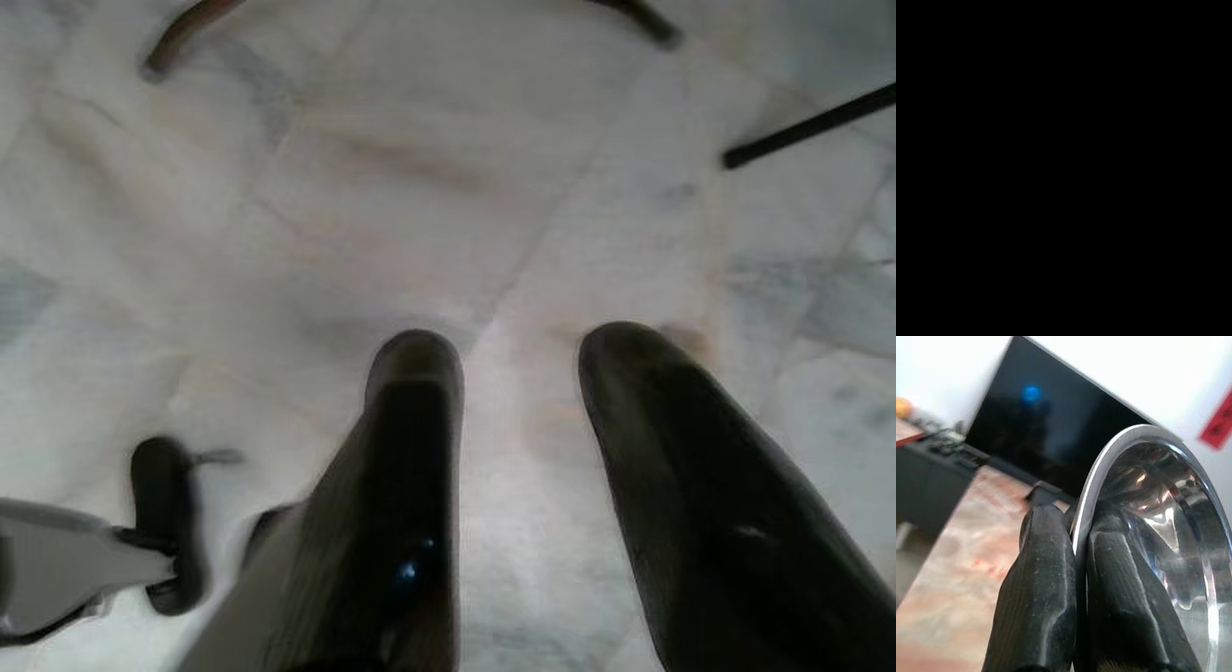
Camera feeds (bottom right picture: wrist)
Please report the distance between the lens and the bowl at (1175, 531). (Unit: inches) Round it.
7 in
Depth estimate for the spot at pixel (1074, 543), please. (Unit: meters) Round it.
0.08 m
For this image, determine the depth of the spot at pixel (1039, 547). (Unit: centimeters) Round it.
7 cm
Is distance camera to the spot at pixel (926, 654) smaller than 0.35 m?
Yes
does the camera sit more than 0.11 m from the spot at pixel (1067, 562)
No
